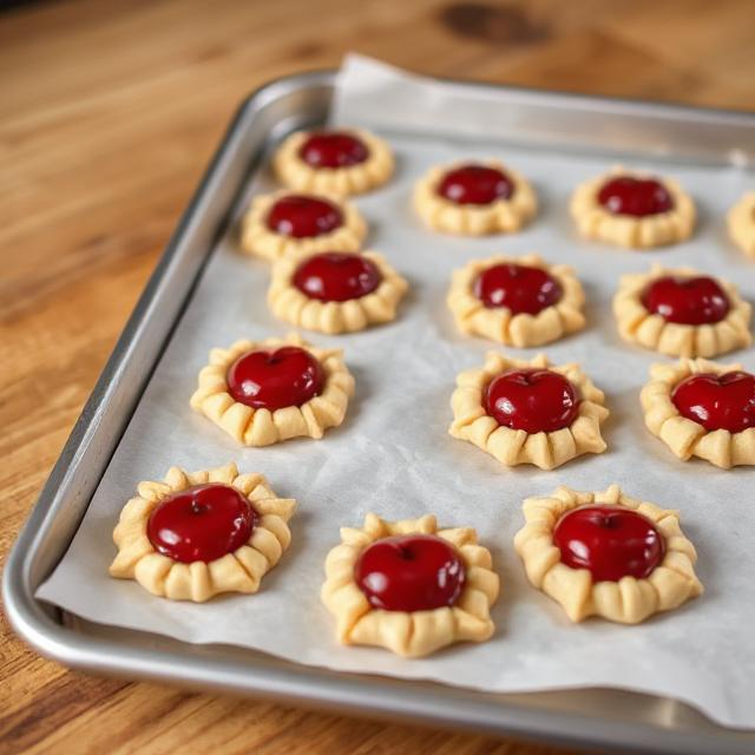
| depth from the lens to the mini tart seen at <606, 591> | 0.531 m |
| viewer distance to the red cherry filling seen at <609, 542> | 0.538 m |
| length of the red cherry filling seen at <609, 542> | 0.032 m |
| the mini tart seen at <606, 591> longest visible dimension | 0.054 m |
